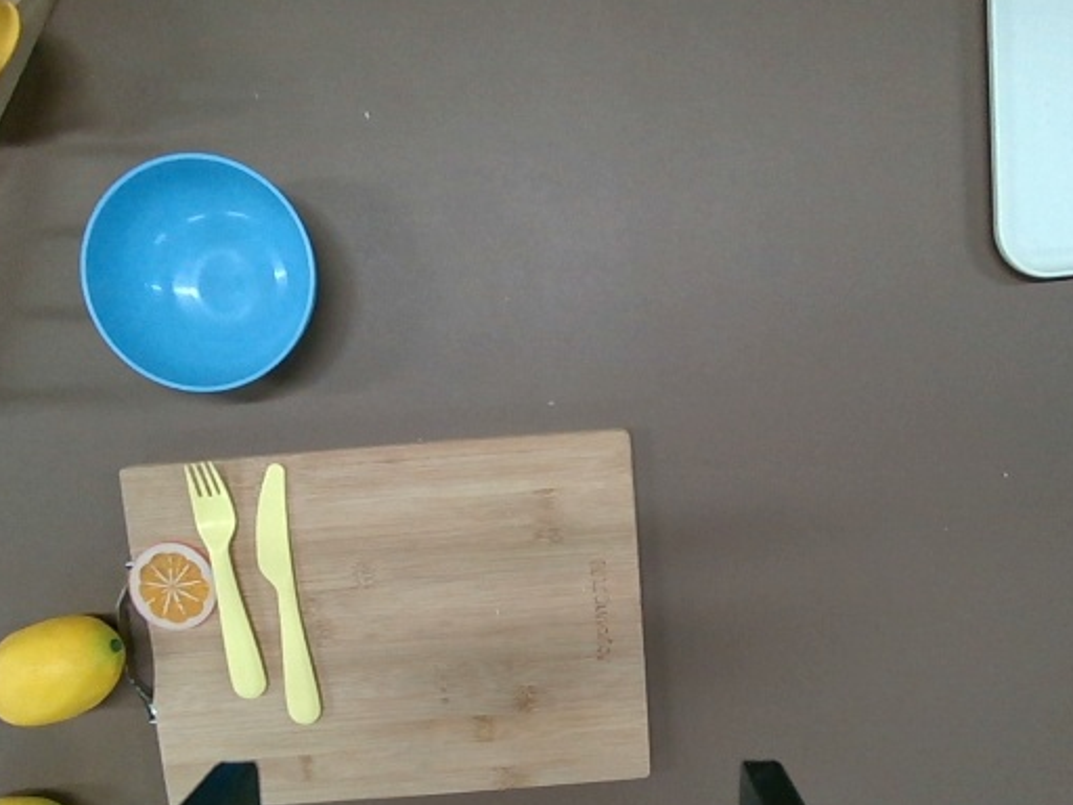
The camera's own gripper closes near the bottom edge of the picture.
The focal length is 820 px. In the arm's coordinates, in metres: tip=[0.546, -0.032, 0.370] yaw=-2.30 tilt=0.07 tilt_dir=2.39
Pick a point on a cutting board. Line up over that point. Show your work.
Cutting board: at (470, 569)
Spot straight below the gripper: (538, 479)
Gap right in the image ≈ -0.045 m
Gap up in the image ≈ -0.058 m
Image right, in the arm's axes = (cos(yaw), sin(yaw)) = (cos(-2.30), sin(-2.30)) = (-0.666, -0.746)
Image up, in the arm's axes = (-sin(yaw), cos(yaw)) = (0.746, -0.666)
Move = gap right × image right + gap up × image up = -0.045 × (-0.666, -0.746) + (-0.058) × (0.746, -0.666) = (-0.013, 0.072) m
Goal = tip + move = (0.546, -0.032) + (-0.013, 0.072) = (0.533, 0.040) m
Distance to move = √((-0.013)² + 0.072²) = 0.073 m
Lined up to begin with (within 0.02 m)? 0.073 ≥ 0.02, so no
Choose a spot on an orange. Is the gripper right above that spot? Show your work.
Orange: at (172, 590)
Spot straight below the gripper: (538, 479)
Gap right in the image ≈ -0.239 m
Gap up in the image ≈ -0.066 m
Image right, in the arm's axes = (cos(yaw), sin(yaw)) = (cos(-2.30), sin(-2.30)) = (-0.666, -0.746)
Image up, in the arm's axes = (-sin(yaw), cos(yaw)) = (0.746, -0.666)
Move = gap right × image right + gap up × image up = -0.239 × (-0.666, -0.746) + (-0.066) × (0.746, -0.666) = (0.110, 0.222) m
Goal = tip + move = (0.546, -0.032) + (0.110, 0.222) = (0.656, 0.190) m
Distance to move = √(0.110² + 0.222²) = 0.248 m
Lined up (within 0.02 m)? 0.248 ≥ 0.02, so no
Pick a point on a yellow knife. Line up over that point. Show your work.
Yellow knife: at (275, 535)
Spot straight below the gripper: (538, 479)
Gap right in the image ≈ -0.170 m
Gap up in the image ≈ -0.031 m
Image right, in the arm's axes = (cos(yaw), sin(yaw)) = (cos(-2.30), sin(-2.30)) = (-0.666, -0.746)
Image up, in the arm's axes = (-sin(yaw), cos(yaw)) = (0.746, -0.666)
Move = gap right × image right + gap up × image up = -0.170 × (-0.666, -0.746) + (-0.031) × (0.746, -0.666) = (0.090, 0.147) m
Goal = tip + move = (0.546, -0.032) + (0.090, 0.147) = (0.636, 0.115) m
Distance to move = √(0.090² + 0.147²) = 0.172 m
Lined up to begin with (within 0.02 m)? 0.172 ≥ 0.02, so no
